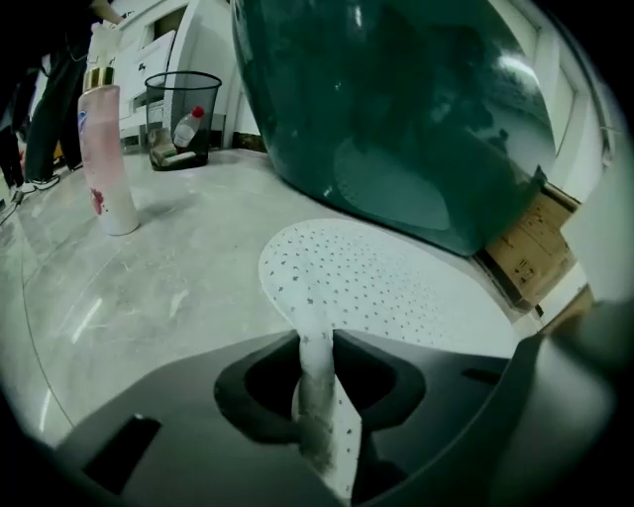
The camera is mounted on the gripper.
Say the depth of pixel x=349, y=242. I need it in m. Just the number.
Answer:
0.209
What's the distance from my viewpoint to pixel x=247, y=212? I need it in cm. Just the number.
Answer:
23.5
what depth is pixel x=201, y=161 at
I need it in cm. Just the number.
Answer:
36.0
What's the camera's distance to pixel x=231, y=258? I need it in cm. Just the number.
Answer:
15.9
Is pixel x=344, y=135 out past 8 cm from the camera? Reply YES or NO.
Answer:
YES
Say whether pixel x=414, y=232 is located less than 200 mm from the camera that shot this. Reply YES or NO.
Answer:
NO
